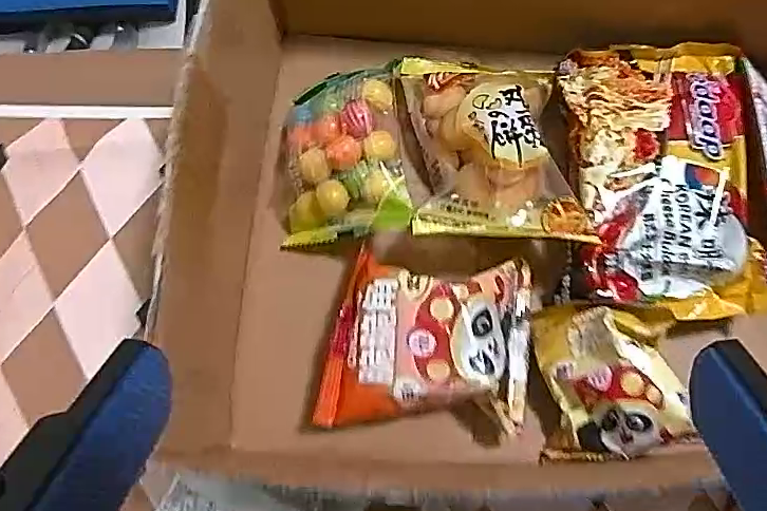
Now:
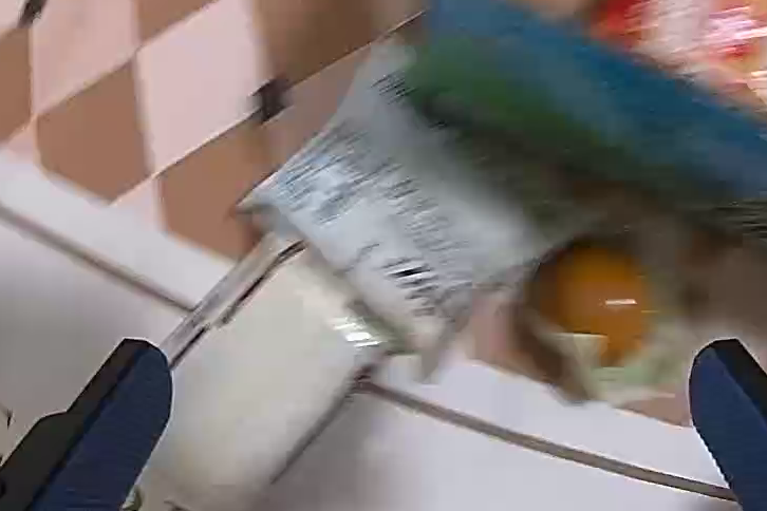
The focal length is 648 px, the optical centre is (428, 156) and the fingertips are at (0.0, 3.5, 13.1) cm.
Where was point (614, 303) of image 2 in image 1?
out of view
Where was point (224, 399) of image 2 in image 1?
out of view
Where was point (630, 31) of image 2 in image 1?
[349, 363]
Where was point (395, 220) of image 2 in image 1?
out of view
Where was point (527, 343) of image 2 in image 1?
out of view
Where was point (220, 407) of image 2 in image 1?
out of view
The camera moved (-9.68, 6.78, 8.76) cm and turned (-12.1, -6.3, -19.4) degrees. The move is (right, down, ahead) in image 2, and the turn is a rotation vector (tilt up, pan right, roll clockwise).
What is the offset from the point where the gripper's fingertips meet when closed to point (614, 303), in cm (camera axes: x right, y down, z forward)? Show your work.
In image 1: out of view, so can't triangulate
Depth by eye ≈ 21.2 cm
Right of the camera ≈ 6.4 cm
Down from the camera ≈ 5.1 cm
Offset = (right, down, depth) − fingertips = (6.4, 5.1, 21.2) − (0.0, 3.5, 13.1) = (6.4, 1.6, 8.1) cm
Is that point where the fingertips would close? no
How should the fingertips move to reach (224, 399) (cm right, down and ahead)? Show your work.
In image 1: out of view, so can't triangulate
Depth by eye ≈ 21.0 cm
Right of the camera ≈ -7.2 cm
Down from the camera ≈ 8.6 cm
Offset = (right, down, depth) − fingertips = (-7.2, 8.6, 21.0) − (0.0, 3.5, 13.1) = (-7.2, 5.1, 7.9) cm
Is that point where the fingertips would close? no
